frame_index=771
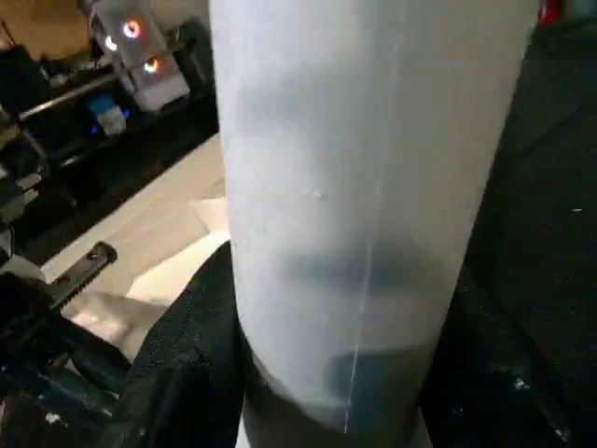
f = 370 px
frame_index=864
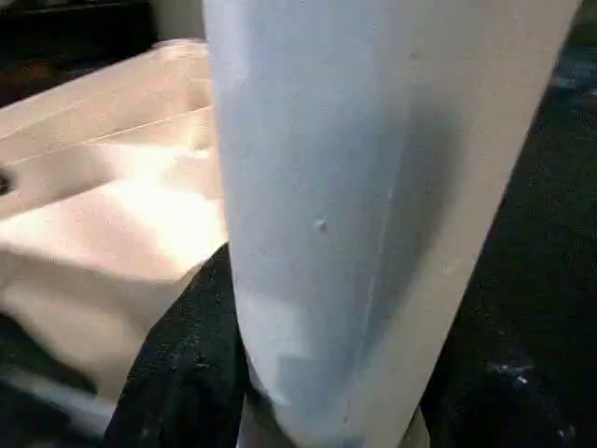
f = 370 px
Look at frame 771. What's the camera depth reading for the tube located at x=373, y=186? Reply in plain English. The tube located at x=373, y=186 lies at roughly 0.049 m from the camera.
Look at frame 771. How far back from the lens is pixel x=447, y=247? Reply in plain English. Pixel x=447, y=247 lies at roughly 0.057 m from the camera.
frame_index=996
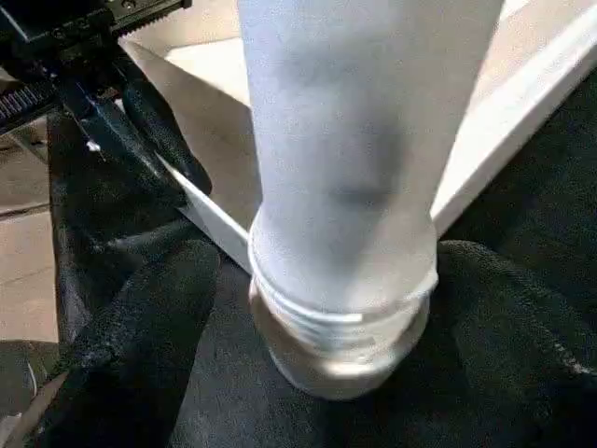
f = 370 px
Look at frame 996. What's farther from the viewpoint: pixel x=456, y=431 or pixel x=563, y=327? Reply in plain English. For pixel x=456, y=431 versus pixel x=563, y=327, the deeper object is pixel x=456, y=431.
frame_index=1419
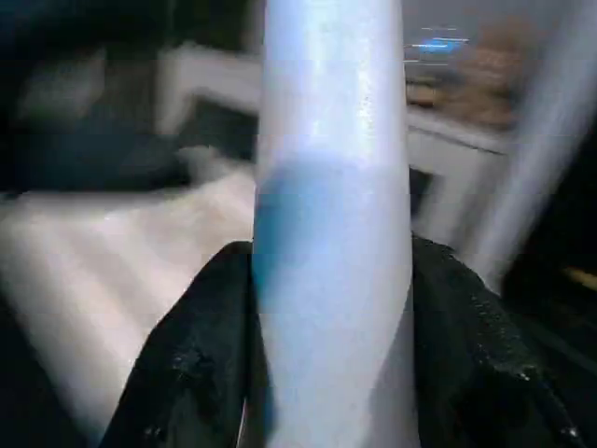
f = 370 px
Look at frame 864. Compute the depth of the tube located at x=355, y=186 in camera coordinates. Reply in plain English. The estimated depth of the tube located at x=355, y=186 from the camera is 0.047 m.
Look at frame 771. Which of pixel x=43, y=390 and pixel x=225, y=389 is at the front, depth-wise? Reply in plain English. Between pixel x=43, y=390 and pixel x=225, y=389, the one closer to the camera is pixel x=225, y=389.
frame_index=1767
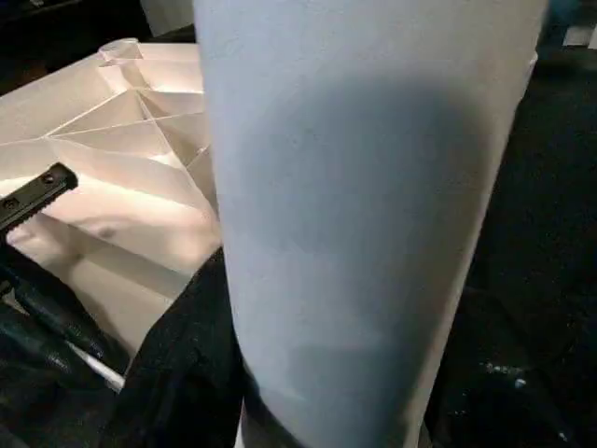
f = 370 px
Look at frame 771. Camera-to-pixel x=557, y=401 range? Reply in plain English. The estimated depth of pixel x=557, y=401 from the camera is 0.056 m.
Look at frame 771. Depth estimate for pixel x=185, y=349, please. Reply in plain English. Measured from the camera, pixel x=185, y=349 is 0.064 m away.
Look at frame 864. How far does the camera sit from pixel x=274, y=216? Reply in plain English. The camera depth at pixel x=274, y=216 is 0.053 m.
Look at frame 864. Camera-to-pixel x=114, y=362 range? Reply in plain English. Pixel x=114, y=362 appears at a camera distance of 0.166 m.
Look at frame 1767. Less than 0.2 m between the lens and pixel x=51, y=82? no
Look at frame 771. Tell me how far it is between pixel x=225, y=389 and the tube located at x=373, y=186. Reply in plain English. As the crow flies, pixel x=225, y=389 to the tube located at x=373, y=186 is 0.047 m.
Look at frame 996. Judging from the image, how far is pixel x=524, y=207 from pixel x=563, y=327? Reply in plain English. As the crow flies, pixel x=524, y=207 to pixel x=563, y=327 is 0.132 m.
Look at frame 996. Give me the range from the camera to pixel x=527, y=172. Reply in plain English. From where the picture was taken, pixel x=527, y=172 is about 0.191 m away.
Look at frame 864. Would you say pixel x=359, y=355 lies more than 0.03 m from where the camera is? yes
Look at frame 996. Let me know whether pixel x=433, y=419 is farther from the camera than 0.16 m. no
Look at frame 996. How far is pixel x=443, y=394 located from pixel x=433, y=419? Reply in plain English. From pixel x=443, y=394 to pixel x=433, y=419 it is 0.009 m.
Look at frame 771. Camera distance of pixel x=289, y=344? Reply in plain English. Looking through the camera, pixel x=289, y=344 is about 0.064 m away.
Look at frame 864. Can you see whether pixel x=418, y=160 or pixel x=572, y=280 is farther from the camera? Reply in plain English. Given pixel x=418, y=160 and pixel x=572, y=280, the farther one from the lens is pixel x=572, y=280.
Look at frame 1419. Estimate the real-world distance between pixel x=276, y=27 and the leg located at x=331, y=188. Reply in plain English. distance from pixel x=276, y=27 to the leg located at x=331, y=188 is roughly 0.052 m
